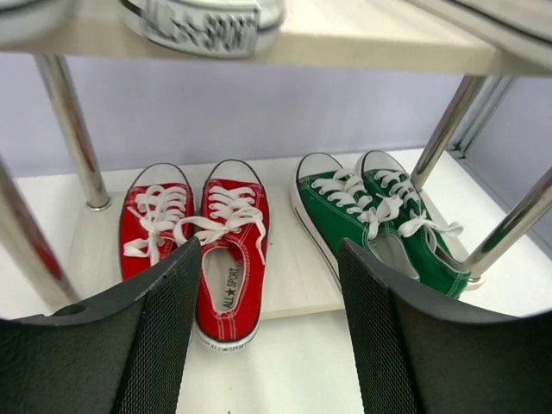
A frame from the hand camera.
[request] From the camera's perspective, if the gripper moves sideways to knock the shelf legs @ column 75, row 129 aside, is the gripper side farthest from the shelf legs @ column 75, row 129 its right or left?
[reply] Right
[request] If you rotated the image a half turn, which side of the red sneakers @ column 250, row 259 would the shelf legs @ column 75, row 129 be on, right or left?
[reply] Right
